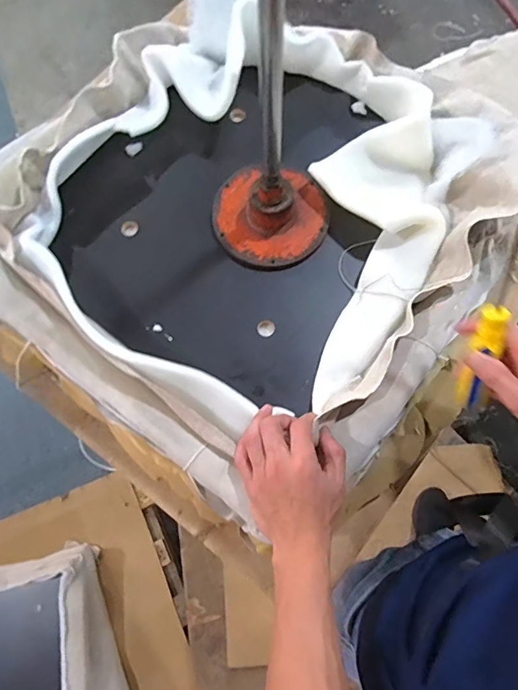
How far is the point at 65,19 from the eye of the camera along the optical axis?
2166 millimetres

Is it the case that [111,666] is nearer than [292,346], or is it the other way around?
[292,346]

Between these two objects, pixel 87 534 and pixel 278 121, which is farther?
pixel 87 534

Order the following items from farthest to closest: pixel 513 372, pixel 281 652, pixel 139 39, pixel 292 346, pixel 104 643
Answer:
pixel 104 643, pixel 139 39, pixel 292 346, pixel 513 372, pixel 281 652

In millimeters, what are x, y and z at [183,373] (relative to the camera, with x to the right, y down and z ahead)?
(-80, 32, 500)

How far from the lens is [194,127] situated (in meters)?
0.66

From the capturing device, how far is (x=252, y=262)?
23.11 inches

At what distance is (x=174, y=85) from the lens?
627 mm

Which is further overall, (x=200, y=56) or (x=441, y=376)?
(x=200, y=56)

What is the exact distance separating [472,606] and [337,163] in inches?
19.50

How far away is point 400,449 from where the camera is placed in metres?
0.55

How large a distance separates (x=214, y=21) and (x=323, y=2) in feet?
7.19

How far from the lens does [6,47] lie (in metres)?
2.19

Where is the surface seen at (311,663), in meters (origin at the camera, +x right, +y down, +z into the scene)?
(0.042, 0.255, 0.356)

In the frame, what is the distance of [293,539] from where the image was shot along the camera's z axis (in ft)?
1.40

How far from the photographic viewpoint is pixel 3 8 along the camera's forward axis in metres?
2.15

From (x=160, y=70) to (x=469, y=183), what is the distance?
16.11 inches

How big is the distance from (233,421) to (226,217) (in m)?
0.27

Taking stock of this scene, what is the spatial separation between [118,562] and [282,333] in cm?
115.0

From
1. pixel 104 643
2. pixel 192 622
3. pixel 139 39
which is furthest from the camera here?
pixel 104 643

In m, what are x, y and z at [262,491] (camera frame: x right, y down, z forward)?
(0.004, 0.145, 0.451)

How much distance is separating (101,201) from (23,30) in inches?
82.89

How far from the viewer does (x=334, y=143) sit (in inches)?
25.60
